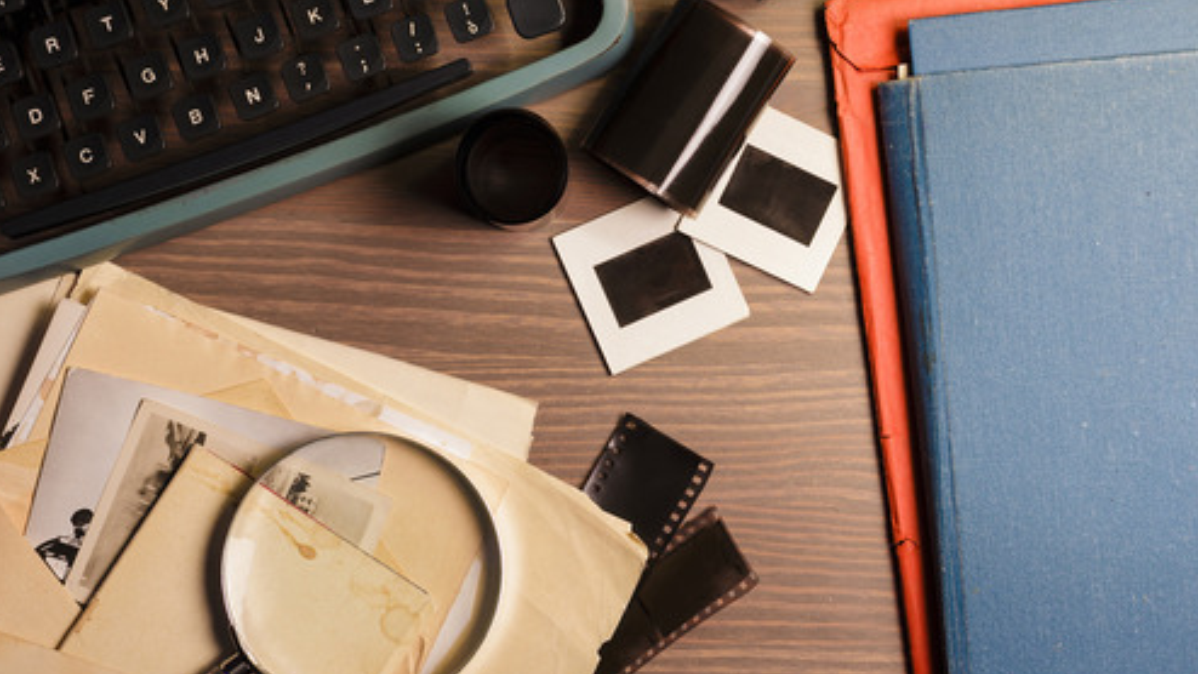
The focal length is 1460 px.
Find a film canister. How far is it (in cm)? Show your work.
Pixel: (512, 168)
Edges: (498, 110), (525, 226)
Apparent size = sqrt((525 - 498)**2 + (226 - 110)**2) = 119 px
True size ~ 3.9 cm
Distance = focal length * true size / apparent size = 1460 * 3.9 / 119 = 47.8 cm
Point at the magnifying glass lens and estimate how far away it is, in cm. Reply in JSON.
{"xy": [357, 573], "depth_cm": 45.8}
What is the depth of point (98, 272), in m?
0.479
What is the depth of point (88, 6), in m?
0.469
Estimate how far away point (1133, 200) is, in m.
0.464
